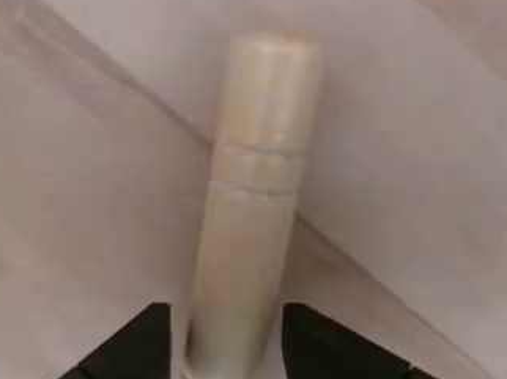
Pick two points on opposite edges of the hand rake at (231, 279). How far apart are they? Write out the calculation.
Physical size: about 1.7 cm
Endpoints: (194, 273), (278, 287)
Size in pixels = sqrt((278 - 194)^2 + (287 - 273)^2) = 85 px
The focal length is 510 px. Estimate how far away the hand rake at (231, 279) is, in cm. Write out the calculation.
Depth = focal length * physical size / size in pixels = 510 * 1.7 / 85 = 10.2 cm
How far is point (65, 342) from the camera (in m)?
0.12
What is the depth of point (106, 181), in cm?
11.2
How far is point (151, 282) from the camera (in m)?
0.12
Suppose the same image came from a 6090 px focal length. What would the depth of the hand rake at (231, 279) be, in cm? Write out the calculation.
Depth = focal length * physical size / size in pixels = 6090 * 1.7 / 85 = 121.8 cm
